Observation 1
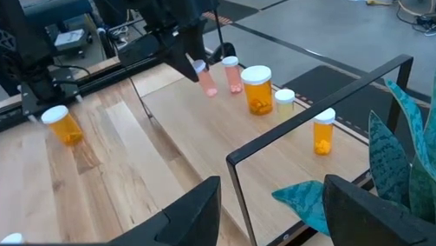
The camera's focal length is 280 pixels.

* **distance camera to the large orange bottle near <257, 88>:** 41.3 cm.
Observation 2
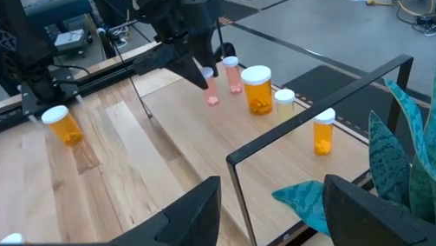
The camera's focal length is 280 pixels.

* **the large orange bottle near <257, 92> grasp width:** 3.9 cm.
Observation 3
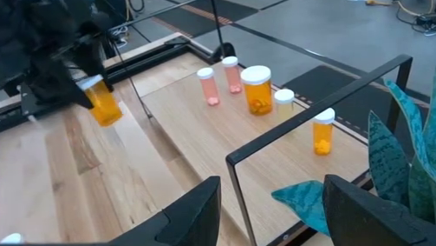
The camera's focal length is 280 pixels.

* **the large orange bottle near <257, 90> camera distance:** 41.6 cm.
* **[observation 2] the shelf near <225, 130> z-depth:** 43.5 cm.
